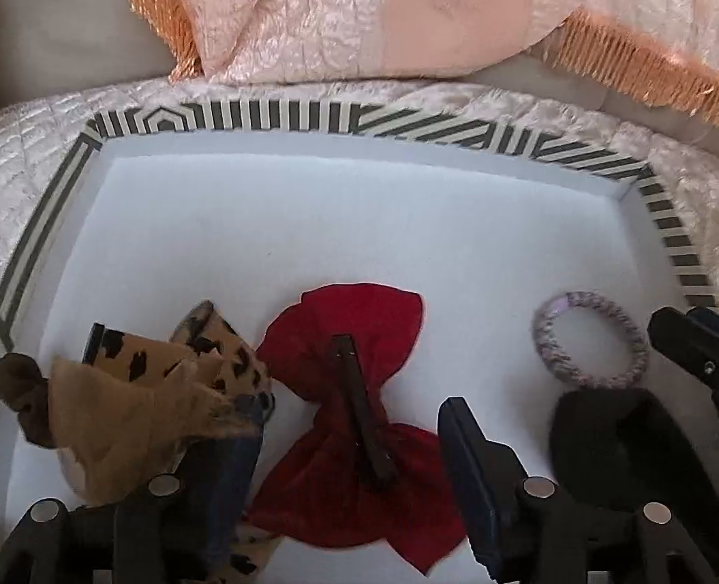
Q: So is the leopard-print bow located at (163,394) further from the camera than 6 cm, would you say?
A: yes
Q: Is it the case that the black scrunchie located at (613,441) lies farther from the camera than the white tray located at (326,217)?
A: no
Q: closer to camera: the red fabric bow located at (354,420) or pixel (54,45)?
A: the red fabric bow located at (354,420)
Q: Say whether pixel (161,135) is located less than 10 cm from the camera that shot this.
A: no
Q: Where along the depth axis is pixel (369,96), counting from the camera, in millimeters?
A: 272 mm
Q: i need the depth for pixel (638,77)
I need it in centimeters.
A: 24.8 cm
